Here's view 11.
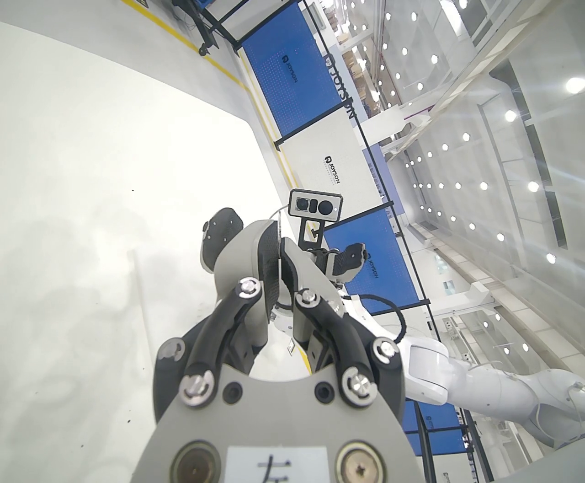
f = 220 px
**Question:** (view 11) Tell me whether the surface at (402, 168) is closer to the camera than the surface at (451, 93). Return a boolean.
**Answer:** false

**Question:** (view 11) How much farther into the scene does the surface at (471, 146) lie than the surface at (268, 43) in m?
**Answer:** Depth difference is 1.87 m.

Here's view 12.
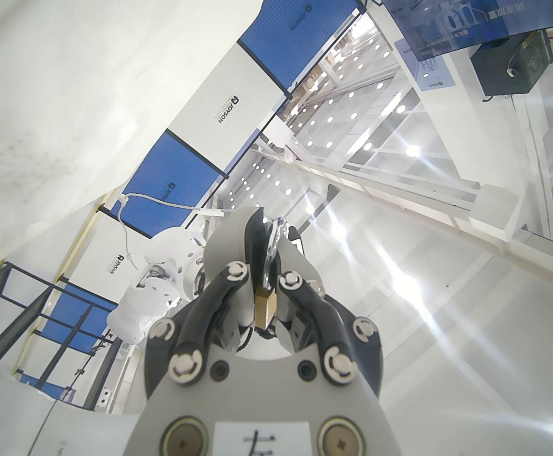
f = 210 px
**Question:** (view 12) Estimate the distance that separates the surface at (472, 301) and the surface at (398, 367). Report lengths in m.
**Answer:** Roughly 2.34 m in a straight line.

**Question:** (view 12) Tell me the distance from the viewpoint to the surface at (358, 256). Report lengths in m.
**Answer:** Its depth is about 6.79 m.

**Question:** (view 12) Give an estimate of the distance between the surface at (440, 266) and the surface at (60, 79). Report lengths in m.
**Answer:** Roughly 6.87 m in a straight line.

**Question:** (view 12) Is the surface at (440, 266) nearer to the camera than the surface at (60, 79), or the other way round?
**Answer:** The surface at (60, 79), it seems.

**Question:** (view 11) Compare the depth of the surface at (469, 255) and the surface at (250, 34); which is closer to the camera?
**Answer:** Pretty sure it's the surface at (250, 34).

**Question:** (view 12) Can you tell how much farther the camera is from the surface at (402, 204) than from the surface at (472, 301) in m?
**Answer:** by 1.85 m

